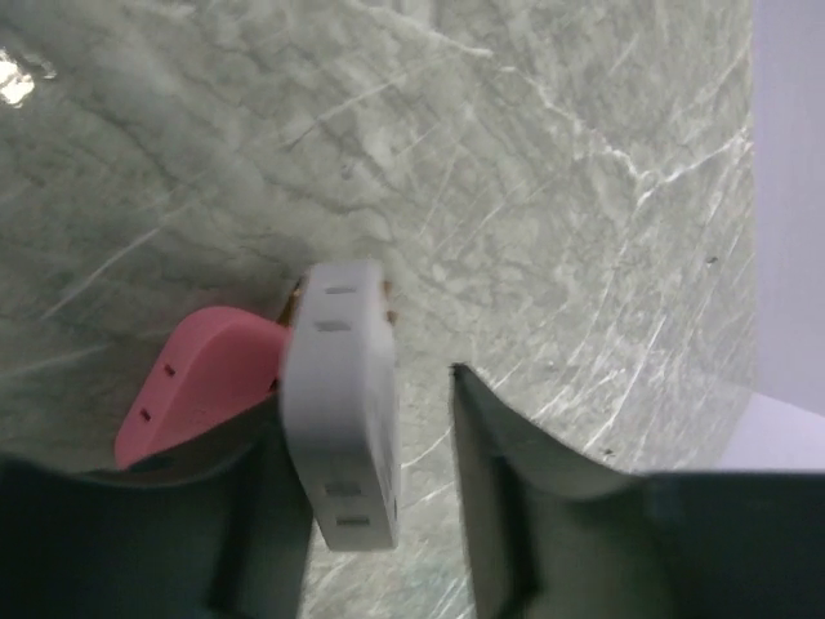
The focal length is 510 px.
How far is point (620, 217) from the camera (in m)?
0.29
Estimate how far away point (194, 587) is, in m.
0.06
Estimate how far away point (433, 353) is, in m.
0.21
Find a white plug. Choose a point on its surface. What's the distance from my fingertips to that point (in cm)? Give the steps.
Where the fingertips would meet: pixel (390, 372), depth ≈ 14.9 cm
White plug: pixel (339, 409), depth ≈ 10.0 cm
Forward = object depth - fingertip depth = 10.0 - 14.9 = -4.9 cm
Right of the fingertips ≈ -0.8 cm
Down from the fingertips ≈ 0.2 cm
Straight-line distance = √(forward² + right² + down²) = √((-4.9)² + (-0.8)² + 0.2²) = 5.0 cm
